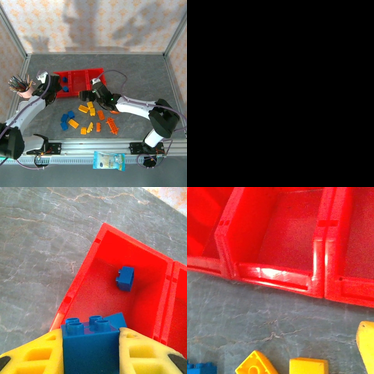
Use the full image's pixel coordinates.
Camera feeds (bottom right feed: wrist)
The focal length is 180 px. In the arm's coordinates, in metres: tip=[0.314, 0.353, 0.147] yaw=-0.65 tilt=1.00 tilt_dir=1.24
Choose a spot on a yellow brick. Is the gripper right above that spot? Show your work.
Yellow brick: at (256, 366)
Going straight down, the gripper lands at: (317, 342)
Offset right in the image ≈ -0.065 m
Offset up in the image ≈ -0.024 m
Image right, in the arm's axes = (cos(yaw), sin(yaw)) = (cos(-0.65), sin(-0.65)) = (0.796, -0.605)
Image up, in the arm's axes = (-sin(yaw), cos(yaw)) = (0.605, 0.796)
Move = offset right · image right + offset up · image up = -0.065 · (0.796, -0.605) + (-0.024) · (0.605, 0.796) = (-0.066, 0.020) m
New position = tip + move = (0.314, 0.353) + (-0.066, 0.020) = (0.248, 0.373) m
Distance to move = √((-0.066)² + 0.020²) = 0.069 m
Lined up (within 0.02 m)? 0.069 ≥ 0.02, so no
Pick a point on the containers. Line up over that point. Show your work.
Containers: at (274, 276)
Going straight down, the gripper lands at: (317, 342)
Offset right in the image ≈ -0.032 m
Offset up in the image ≈ 0.069 m
Image right, in the arm's axes = (cos(yaw), sin(yaw)) = (cos(-0.65), sin(-0.65)) = (0.796, -0.605)
Image up, in the arm's axes = (-sin(yaw), cos(yaw)) = (0.605, 0.796)
Move = offset right · image right + offset up · image up = -0.032 · (0.796, -0.605) + 0.069 · (0.605, 0.796) = (0.016, 0.074) m
New position = tip + move = (0.314, 0.353) + (0.016, 0.074) = (0.330, 0.427) m
Distance to move = √(0.016² + 0.074²) = 0.076 m
Lined up before the move (within 0.02 m)? 0.076 ≥ 0.02, so no
